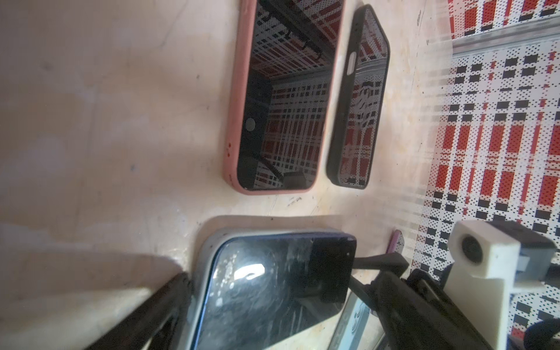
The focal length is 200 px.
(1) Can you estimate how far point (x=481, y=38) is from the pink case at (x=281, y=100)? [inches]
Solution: Approximately 30.4 in
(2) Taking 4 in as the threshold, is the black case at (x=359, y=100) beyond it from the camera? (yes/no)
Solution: Yes
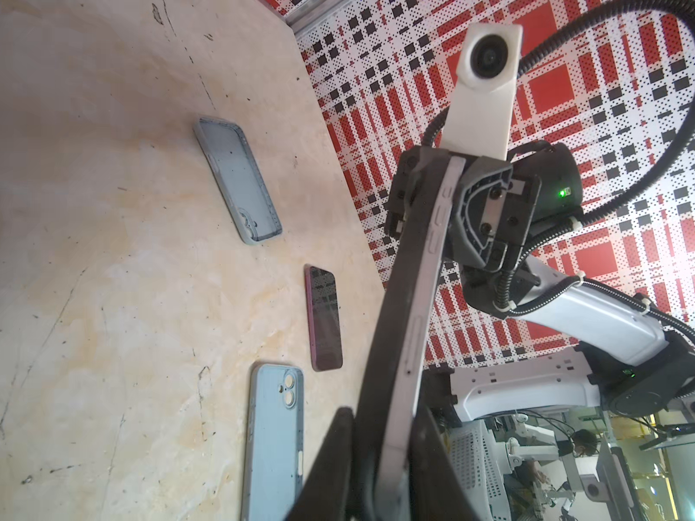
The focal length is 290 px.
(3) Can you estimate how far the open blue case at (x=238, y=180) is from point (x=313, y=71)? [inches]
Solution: Approximately 19.4 in
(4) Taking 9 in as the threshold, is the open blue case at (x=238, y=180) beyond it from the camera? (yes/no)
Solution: Yes
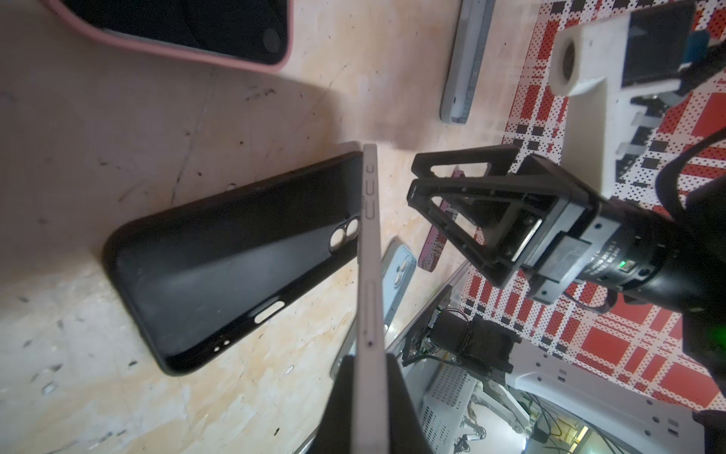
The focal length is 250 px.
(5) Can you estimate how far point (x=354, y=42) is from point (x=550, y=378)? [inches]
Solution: Approximately 17.9 in
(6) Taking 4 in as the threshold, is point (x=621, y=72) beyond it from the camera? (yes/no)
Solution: Yes
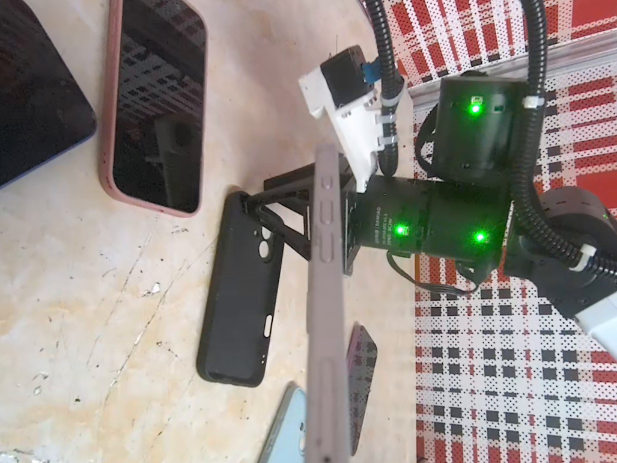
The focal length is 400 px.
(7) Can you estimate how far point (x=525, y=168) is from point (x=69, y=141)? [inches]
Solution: Approximately 11.0 in
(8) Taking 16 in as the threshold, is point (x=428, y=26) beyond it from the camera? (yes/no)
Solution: Yes
